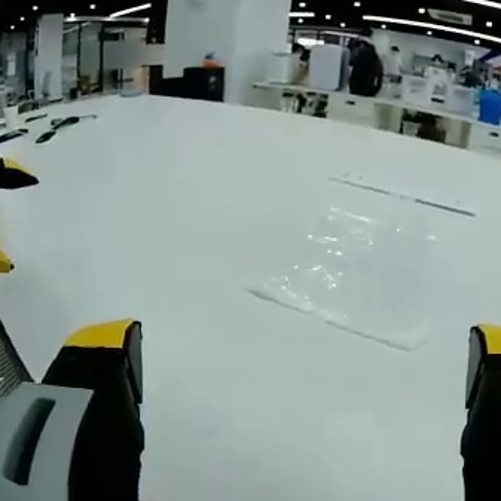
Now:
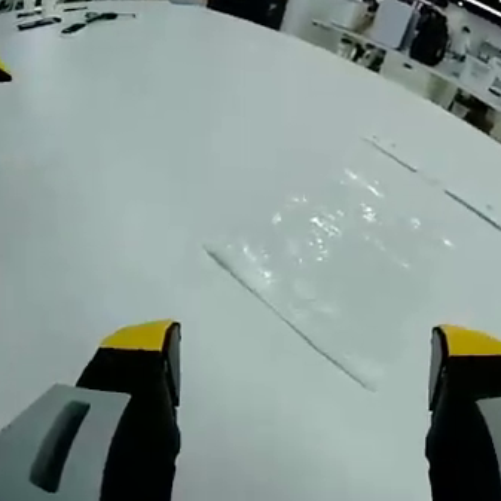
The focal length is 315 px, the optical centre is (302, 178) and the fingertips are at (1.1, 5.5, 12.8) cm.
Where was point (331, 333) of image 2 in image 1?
[373, 323]
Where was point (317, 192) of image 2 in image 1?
[314, 230]
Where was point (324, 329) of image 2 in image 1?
[366, 322]
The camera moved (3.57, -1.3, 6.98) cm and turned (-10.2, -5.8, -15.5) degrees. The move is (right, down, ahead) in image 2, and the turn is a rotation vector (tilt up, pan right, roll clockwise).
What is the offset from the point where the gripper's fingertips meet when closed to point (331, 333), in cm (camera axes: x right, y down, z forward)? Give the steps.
Same point in image 1: (373, 323)
Lens distortion: large, but it has little effect on this depth
With the camera's turn undone = (373, 323) rotated by (10.2, 5.8, 15.5) degrees = (368, 279)
Parallax in y = 279 - 333 = -54 px
Pixels from centre = 279 - 178 = 101 px
Depth = (focal length * move down - pixels from centre * move ahead) / parallax = (315 * (-1.3) - 101 * 6.98) / (-54) = (-409.5 - 704.98) / (-54) = -1114.48 / (-54) = 20.6 cm
Right of the camera ~ 2.1 cm
Down from the camera ~ 11.1 cm
From the fingertips = (right, down, depth) - fingertips = (2.1, 11.1, 20.6) - (1.1, 5.5, 12.8) = (1.0, 5.6, 7.8) cm
Between the fingers? no
